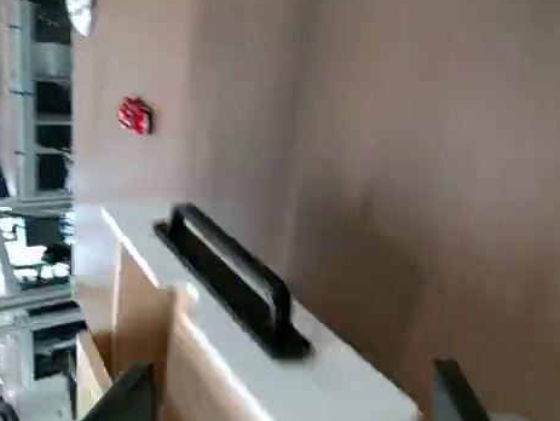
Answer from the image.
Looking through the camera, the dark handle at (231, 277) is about 0.326 m away.
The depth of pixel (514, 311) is 0.313 m.
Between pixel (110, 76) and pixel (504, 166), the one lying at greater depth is pixel (110, 76).
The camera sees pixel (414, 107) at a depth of 0.368 m.
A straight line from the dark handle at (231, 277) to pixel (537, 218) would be 0.208 m long.
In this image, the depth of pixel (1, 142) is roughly 2.280 m.
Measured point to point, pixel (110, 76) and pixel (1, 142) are 1.548 m apart.
